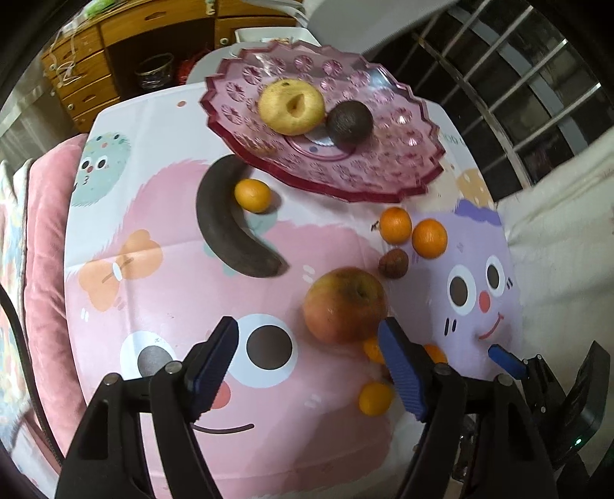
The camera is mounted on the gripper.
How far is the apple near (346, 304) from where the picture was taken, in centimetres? About 16.9 centimetres from the camera.
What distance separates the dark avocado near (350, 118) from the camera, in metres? Around 0.227 metres.
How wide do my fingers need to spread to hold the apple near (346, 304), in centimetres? That'd be about 6.9 centimetres.
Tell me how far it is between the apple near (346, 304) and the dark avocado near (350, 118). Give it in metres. I get 0.199 metres.
